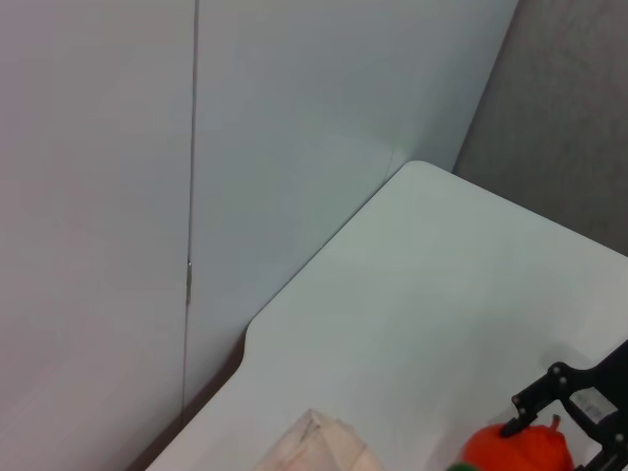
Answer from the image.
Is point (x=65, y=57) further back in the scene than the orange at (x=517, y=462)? Nope
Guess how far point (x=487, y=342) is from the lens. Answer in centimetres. 63.5 centimetres
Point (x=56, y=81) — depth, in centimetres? 27.5 centimetres
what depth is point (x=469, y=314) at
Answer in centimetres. 65.9 centimetres
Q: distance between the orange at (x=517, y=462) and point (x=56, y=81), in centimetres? 38.4 centimetres
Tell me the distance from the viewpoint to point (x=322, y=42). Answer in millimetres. 479 millimetres
